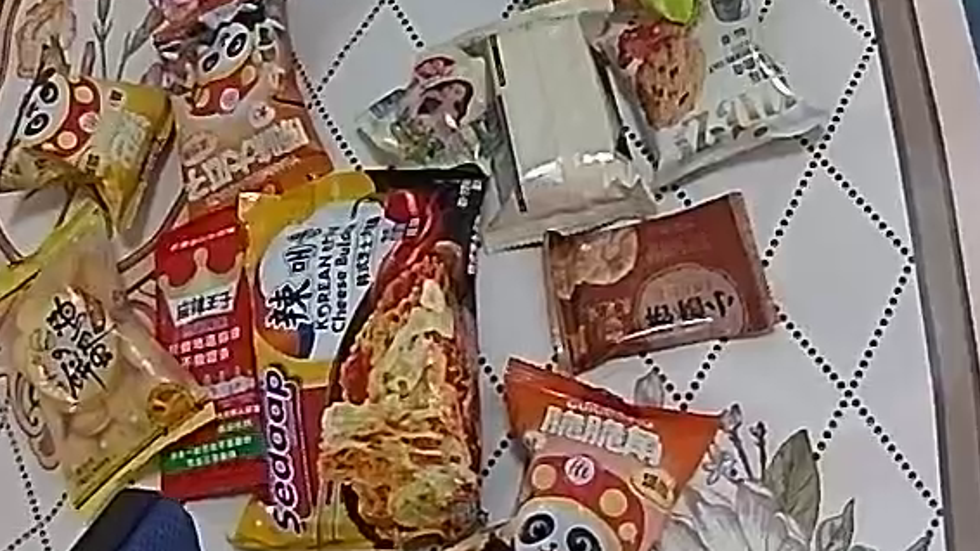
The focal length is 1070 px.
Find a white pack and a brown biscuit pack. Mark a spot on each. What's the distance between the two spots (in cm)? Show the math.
White pack: pixel (558, 125), depth: about 47.4 cm
Brown biscuit pack: pixel (653, 307), depth: about 45.3 cm
Difference in the image plane: about 8.9 cm
Depth difference = 47.4 - 45.3 = 2.1 cm
Straight-line distance = sqrt(difference in the image plane^2 + depth difference^2) = sqrt(8.9^2 + 2.1^2) = 9.1 cm
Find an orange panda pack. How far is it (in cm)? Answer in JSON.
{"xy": [593, 489], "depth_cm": 39.7}
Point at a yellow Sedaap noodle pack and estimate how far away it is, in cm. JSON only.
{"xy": [350, 385], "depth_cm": 42.5}
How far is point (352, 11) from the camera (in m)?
0.53
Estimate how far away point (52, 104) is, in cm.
47.8
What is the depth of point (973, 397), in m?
0.43
